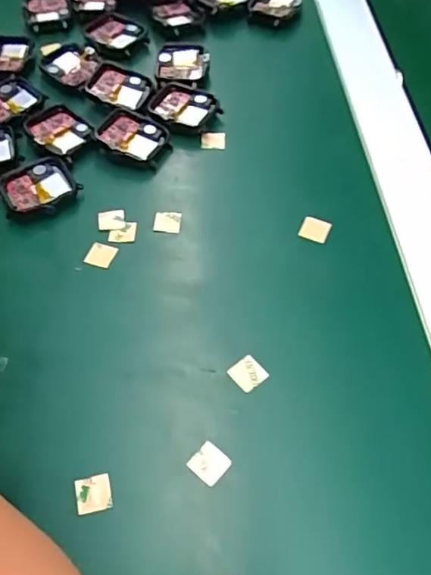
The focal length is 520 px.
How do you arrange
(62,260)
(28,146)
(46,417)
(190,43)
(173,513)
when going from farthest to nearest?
(190,43) → (28,146) → (62,260) → (46,417) → (173,513)

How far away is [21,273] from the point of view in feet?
0.975

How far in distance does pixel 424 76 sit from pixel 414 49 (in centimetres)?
6.7

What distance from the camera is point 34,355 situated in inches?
10.52

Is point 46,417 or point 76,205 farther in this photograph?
point 76,205

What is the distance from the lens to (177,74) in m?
0.377

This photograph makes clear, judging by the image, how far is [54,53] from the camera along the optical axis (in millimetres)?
394

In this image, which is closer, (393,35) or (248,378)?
(248,378)

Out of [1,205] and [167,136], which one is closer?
[1,205]

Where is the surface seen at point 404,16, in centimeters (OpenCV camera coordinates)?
(23.3, -33.6, 66.5)

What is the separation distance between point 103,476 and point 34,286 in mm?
117

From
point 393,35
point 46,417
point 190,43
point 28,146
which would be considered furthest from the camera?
point 393,35

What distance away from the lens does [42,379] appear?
0.856ft

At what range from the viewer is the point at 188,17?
0.421 metres

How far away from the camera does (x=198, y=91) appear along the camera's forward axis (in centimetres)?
36.8

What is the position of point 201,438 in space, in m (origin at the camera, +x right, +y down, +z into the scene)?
(-0.007, 0.072, 0.246)

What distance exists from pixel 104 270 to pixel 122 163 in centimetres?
8.2

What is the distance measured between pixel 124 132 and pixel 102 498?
23.0 cm

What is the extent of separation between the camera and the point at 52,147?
13.34 inches

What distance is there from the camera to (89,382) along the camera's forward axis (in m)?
0.261

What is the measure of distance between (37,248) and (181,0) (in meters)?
0.253

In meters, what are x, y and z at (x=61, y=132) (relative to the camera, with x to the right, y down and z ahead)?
(-0.103, -0.103, 0.345)

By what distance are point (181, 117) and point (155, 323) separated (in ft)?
0.512
